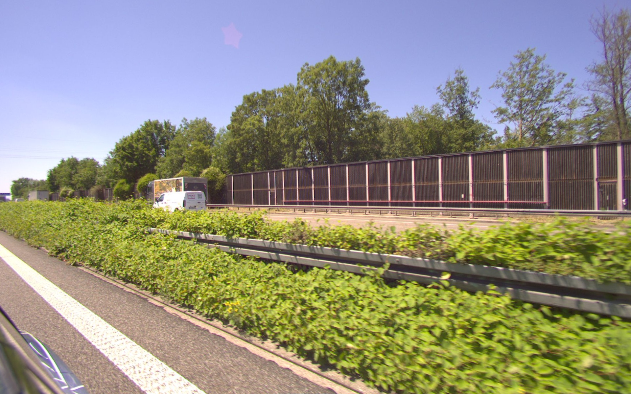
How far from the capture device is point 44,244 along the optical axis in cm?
964

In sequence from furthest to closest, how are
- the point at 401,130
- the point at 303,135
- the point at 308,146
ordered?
the point at 401,130
the point at 303,135
the point at 308,146

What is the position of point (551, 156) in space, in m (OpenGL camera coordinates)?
(13.89, 2.23, -18.91)

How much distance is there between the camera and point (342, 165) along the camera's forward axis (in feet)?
94.0

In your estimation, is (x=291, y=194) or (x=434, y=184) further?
(x=291, y=194)

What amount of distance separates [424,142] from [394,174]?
55118 mm

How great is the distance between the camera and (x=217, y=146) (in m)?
45.4

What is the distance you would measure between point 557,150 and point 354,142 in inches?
672

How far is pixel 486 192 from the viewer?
21.1m

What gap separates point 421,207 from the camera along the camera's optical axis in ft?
78.8

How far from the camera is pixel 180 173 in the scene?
5360cm

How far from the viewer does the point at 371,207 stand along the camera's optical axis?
2522 centimetres

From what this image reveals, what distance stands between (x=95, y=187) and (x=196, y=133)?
138 ft

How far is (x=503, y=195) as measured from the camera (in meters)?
20.4

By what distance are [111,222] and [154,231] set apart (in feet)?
10.2

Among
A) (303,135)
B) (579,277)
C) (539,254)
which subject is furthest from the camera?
(303,135)

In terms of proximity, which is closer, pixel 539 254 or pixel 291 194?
pixel 539 254

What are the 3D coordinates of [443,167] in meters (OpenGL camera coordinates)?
(9.25, 1.95, -22.92)

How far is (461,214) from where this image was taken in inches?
871

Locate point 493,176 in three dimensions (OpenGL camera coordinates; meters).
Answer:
(11.60, 1.22, -20.82)

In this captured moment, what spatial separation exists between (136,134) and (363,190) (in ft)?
177

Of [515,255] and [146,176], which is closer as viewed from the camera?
[515,255]

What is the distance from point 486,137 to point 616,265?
2599 centimetres
